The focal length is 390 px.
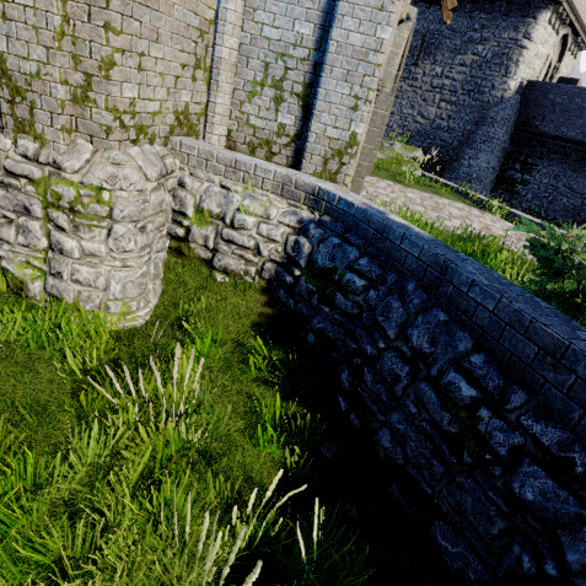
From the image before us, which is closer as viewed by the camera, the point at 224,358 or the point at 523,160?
the point at 224,358

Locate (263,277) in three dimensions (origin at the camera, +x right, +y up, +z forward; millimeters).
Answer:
(-459, 246, 6248)

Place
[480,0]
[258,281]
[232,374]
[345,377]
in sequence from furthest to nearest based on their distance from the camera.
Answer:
[480,0], [258,281], [232,374], [345,377]

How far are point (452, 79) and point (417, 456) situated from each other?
27.1m

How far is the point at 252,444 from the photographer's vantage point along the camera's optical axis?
4.70 m

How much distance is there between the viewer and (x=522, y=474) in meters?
2.94

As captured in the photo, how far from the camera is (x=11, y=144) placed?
564 cm

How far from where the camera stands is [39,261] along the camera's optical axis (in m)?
6.02

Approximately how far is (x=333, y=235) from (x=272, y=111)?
346 cm

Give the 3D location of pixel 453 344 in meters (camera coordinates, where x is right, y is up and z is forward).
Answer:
(1.57, -0.50, 3.77)

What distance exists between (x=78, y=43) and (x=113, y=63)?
481 mm

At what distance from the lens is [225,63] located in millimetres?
7301

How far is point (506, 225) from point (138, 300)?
9348mm

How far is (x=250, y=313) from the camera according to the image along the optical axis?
6174 millimetres

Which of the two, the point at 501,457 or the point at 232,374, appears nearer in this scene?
the point at 501,457

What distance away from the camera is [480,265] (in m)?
4.19

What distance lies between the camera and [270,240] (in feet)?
20.0

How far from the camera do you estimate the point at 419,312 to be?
13.9ft

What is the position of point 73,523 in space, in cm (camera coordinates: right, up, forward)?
(-196, -207, 353)

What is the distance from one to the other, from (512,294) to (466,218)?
6956mm

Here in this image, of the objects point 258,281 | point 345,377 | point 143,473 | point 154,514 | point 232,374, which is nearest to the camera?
point 154,514

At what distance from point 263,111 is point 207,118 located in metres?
1.11

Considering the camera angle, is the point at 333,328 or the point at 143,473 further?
the point at 333,328
